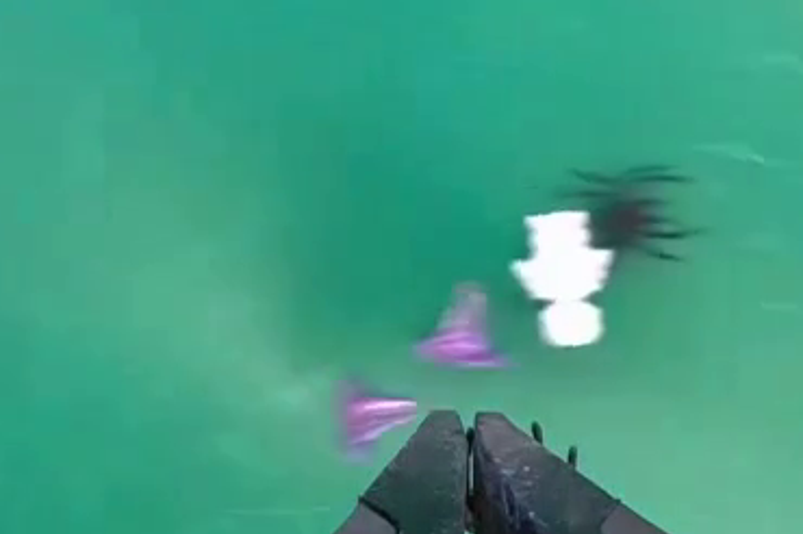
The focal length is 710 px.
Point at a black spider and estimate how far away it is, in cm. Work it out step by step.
Pixel: (621, 202)
Opposite edges: (630, 168), (630, 248)
Size in pixels = 248 − 168 = 80 px
True size ≈ 2.1 cm
Distance from the camera = focal length × true size ÷ size in pixels = 710 × 2.1 ÷ 80 = 18.6 cm
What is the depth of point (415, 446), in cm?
9.2
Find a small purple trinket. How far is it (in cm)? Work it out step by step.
Pixel: (456, 346)
Opposite edges: (460, 285), (460, 365)
Size in pixels = 365 − 285 = 80 px
True size ≈ 2.2 cm
Distance from the camera = focal length × true size ÷ size in pixels = 710 × 2.2 ÷ 80 = 19.5 cm
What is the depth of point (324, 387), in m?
0.203
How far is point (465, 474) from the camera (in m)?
0.085
